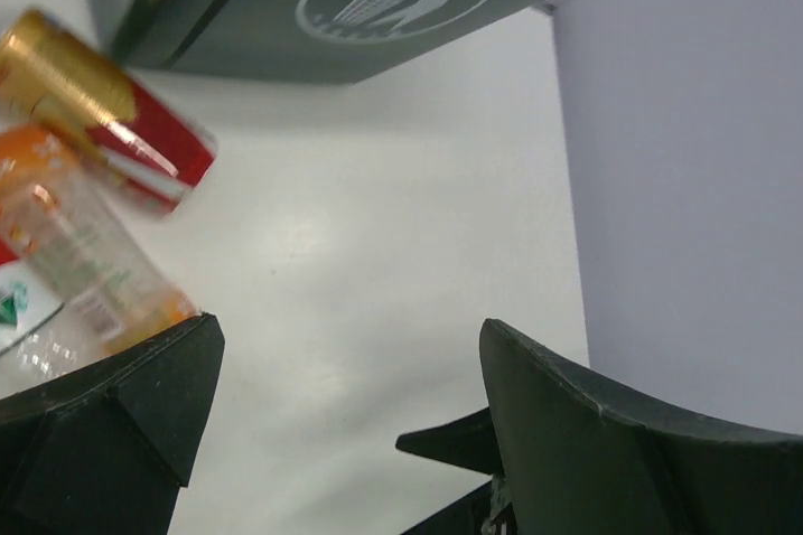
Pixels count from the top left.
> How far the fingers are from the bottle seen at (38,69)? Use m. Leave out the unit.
0.279
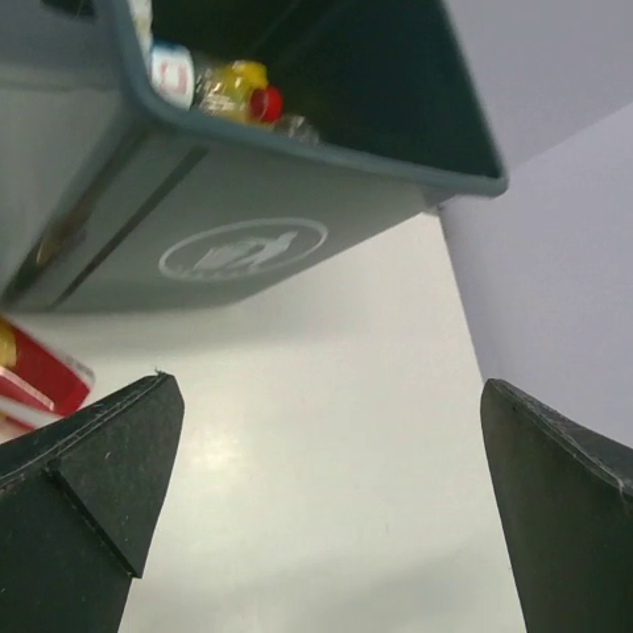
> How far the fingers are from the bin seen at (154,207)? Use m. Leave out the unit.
0.225
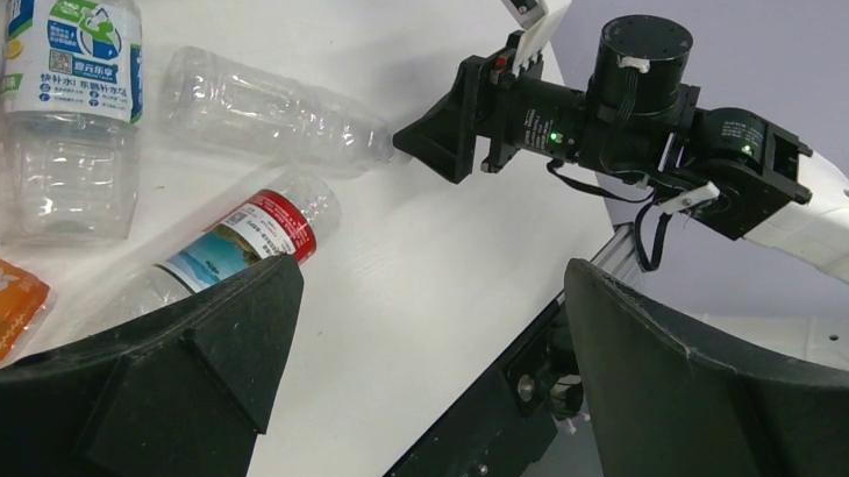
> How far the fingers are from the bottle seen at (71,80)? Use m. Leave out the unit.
0.254
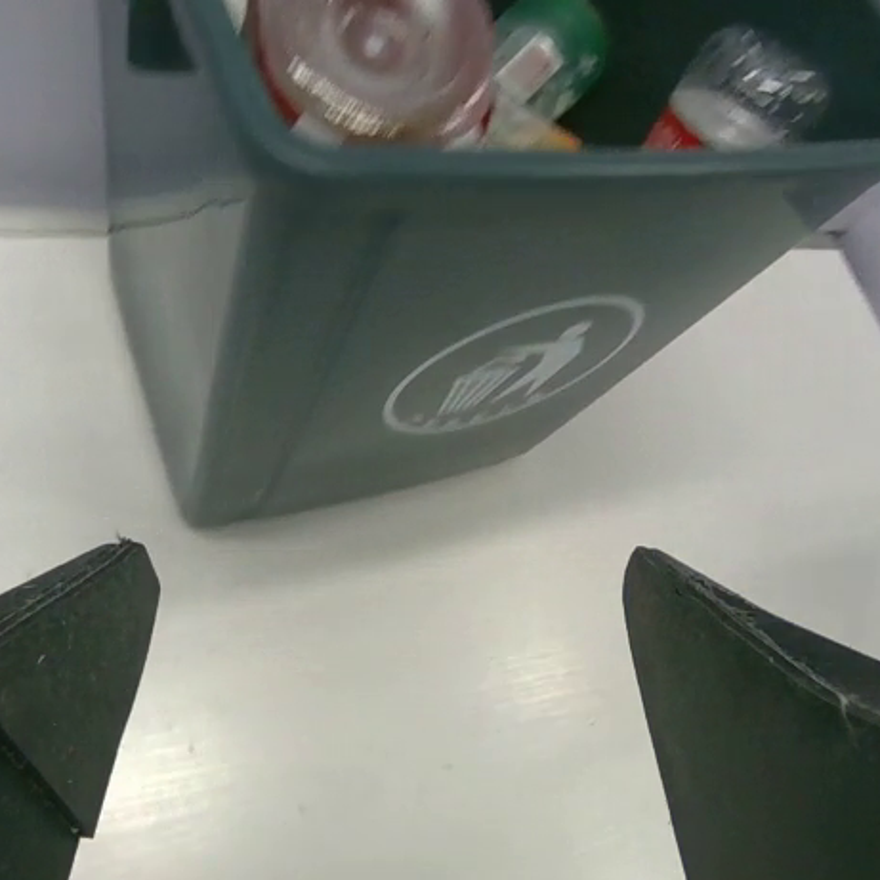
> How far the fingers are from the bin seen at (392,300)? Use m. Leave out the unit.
0.156
